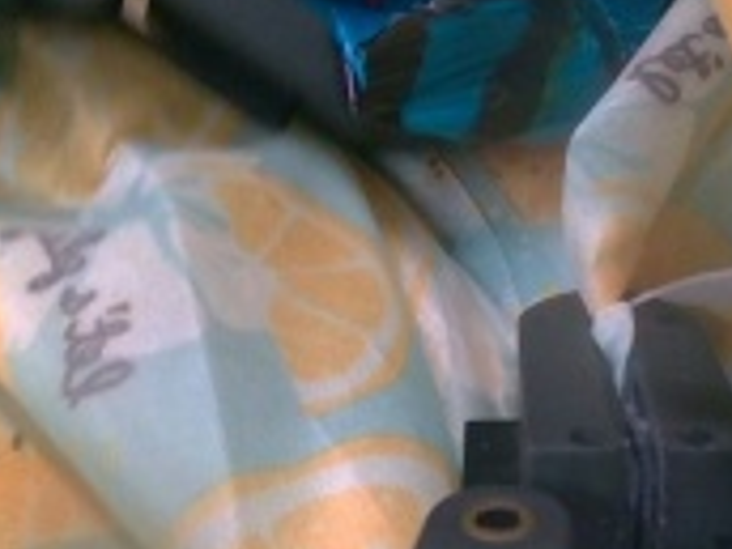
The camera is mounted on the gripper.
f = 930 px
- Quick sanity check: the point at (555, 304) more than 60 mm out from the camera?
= Yes
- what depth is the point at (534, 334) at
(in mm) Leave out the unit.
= 93
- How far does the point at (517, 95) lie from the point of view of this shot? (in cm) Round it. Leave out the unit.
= 14
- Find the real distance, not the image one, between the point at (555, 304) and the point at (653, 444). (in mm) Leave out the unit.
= 31
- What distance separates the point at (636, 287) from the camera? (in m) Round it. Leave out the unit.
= 0.09
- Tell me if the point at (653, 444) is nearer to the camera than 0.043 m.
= No
